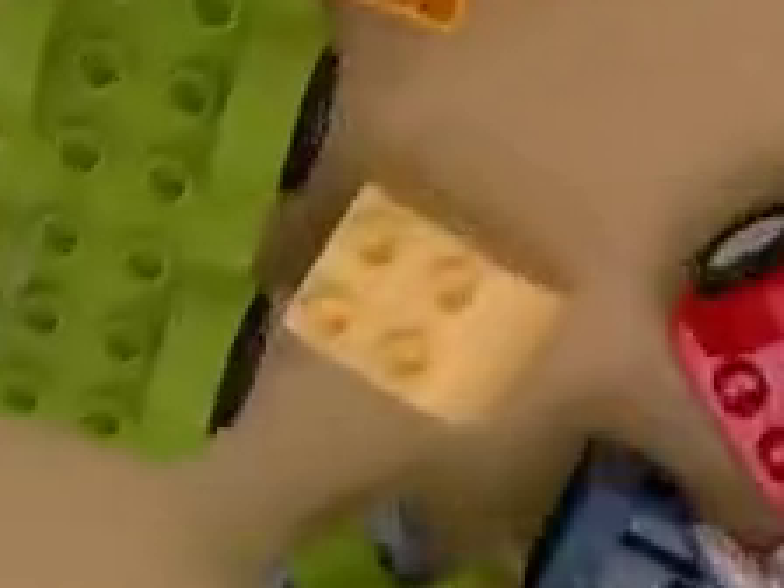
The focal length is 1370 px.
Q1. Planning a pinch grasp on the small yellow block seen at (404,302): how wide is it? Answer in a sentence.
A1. It's about 0.043 m across.

